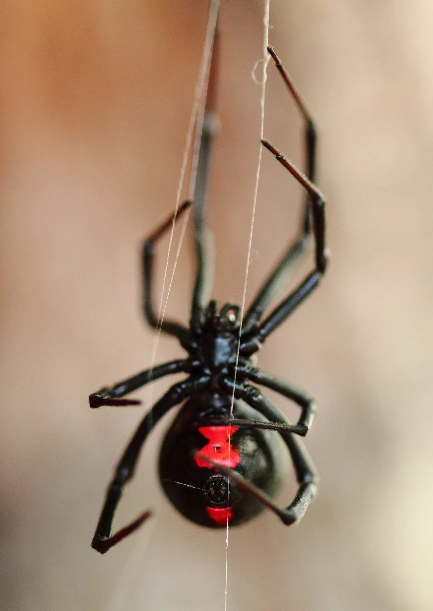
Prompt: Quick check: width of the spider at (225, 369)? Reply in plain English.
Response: It measures about 12 mm.

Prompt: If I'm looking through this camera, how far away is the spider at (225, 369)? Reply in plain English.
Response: I'd estimate 42 mm.

